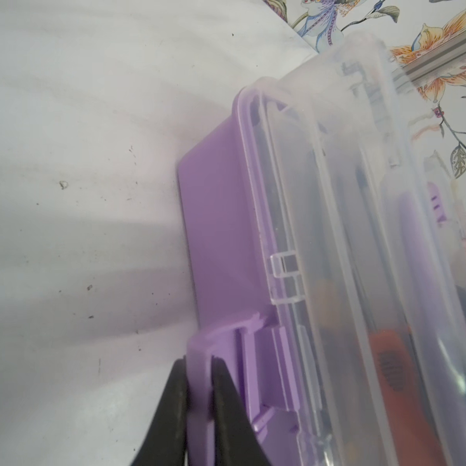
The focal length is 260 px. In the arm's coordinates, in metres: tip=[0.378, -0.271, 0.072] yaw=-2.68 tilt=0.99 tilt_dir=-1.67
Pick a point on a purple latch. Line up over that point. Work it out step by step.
Purple latch: at (251, 354)
Where the gripper would land: (125, 359)
Gap right in the image ≈ 0.030 m
Gap up in the image ≈ 0.005 m
Image right, in the arm's axes = (cos(yaw), sin(yaw)) = (cos(-2.68), sin(-2.68)) = (-0.895, -0.445)
Image up, in the arm's axes = (-sin(yaw), cos(yaw)) = (0.445, -0.895)
Move = gap right × image right + gap up × image up = 0.030 × (-0.895, -0.445) + 0.005 × (0.445, -0.895) = (-0.025, -0.018) m
New position = tip + move = (0.378, -0.271) + (-0.025, -0.018) = (0.353, -0.289) m
Length of the move = √((-0.025)² + (-0.018)²) = 0.031 m
Lined up to begin with (within 0.02 m)? 0.031 ≥ 0.02, so no
